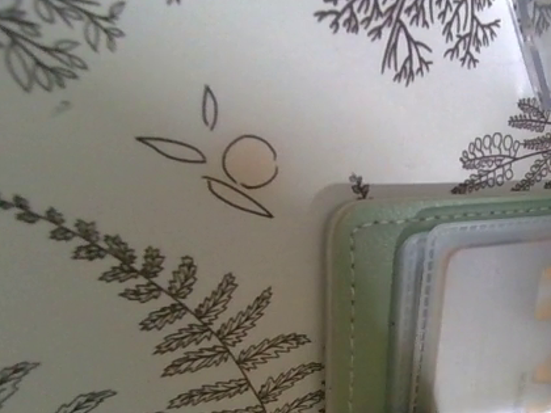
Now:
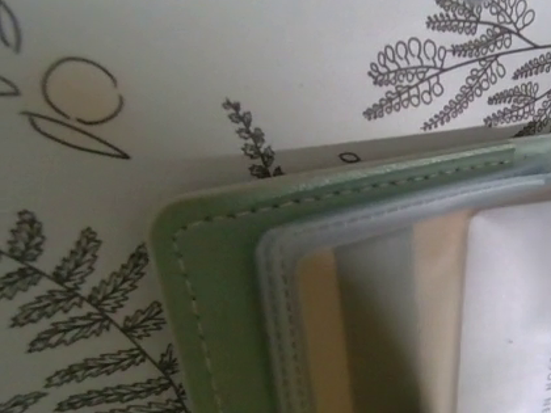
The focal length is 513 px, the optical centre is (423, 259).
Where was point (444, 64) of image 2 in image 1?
[516, 155]
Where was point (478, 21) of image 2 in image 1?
[546, 122]
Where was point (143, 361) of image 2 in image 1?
[246, 390]
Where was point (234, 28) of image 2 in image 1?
[369, 118]
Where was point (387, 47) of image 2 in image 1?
[477, 139]
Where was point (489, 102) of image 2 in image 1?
[546, 187]
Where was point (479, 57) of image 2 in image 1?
[543, 150]
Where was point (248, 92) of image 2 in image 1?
[369, 168]
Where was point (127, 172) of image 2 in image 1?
[269, 228]
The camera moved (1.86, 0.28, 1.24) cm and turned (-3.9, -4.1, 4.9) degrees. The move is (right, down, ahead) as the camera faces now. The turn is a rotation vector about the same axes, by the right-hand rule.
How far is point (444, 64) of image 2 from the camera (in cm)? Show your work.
Same point in image 1: (516, 155)
Lens distortion: small
Without the rotation = (516, 155) rotated by (3.9, 4.1, -4.9) degrees = (545, 107)
Disparity in x = 545 − 444 = 101 px
Pixels from centre = 545 − 423 = 122 px
Depth = (focal length × move right − pixels from centre × move ahead) ÷ disparity = (513 × 1.86 − 122 × 1.24) ÷ 101 = (954.18 − 151.28) ÷ 101 = 802.9 ÷ 101 = 7.9 cm
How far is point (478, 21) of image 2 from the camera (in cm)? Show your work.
Same point in image 1: (546, 122)
Lens distortion: small
Without the rotation = (546, 122) rotated by (3.9, 4.1, -4.9) degrees = (574, 69)
Disparity in x = 574 − 478 = 96 px
Pixels from centre = 574 − 423 = 151 px
Depth = (focal length × move right − pixels from centre × move ahead) ÷ disparity = (513 × 1.86 − 151 × 1.24) ÷ 96 = (954.18 − 187.24) ÷ 96 = 766.94 ÷ 96 = 8.0 cm
